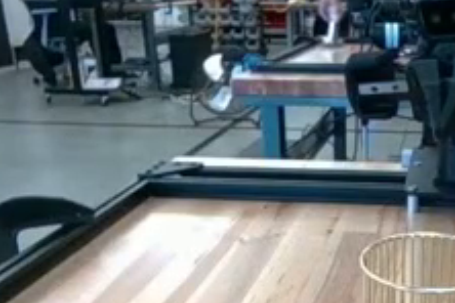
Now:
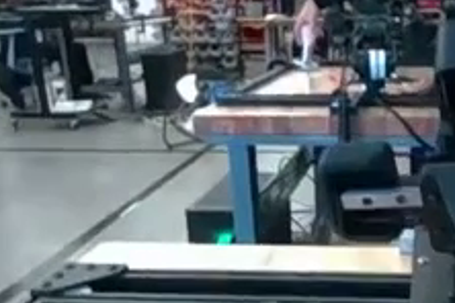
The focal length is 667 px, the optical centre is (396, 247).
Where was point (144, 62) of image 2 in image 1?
[171, 42]
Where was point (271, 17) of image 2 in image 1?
[293, 1]
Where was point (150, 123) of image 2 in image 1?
[177, 101]
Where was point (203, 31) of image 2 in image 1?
[228, 14]
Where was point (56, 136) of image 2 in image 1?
[88, 111]
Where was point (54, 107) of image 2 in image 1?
[85, 84]
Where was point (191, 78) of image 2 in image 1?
[217, 58]
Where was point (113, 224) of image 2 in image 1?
hidden
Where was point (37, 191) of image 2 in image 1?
[73, 160]
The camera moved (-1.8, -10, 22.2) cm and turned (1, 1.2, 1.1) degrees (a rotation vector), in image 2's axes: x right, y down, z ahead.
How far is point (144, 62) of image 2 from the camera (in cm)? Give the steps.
In image 1: (171, 42)
Lens distortion: small
Without the rotation = (171, 42) rotated by (-1, -1.2, -1.1) degrees = (153, 58)
Shift in x = 153 - 144 = 9 px, too small to triangulate
Depth ~ 467.9 cm
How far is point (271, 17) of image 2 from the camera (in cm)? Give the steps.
In image 1: (293, 1)
Lens distortion: small
Without the rotation = (293, 1) rotated by (-1, -1.2, -1.1) degrees = (275, 15)
Shift in x = 275 - 271 = 4 px, too small to triangulate
Depth ~ 441.4 cm
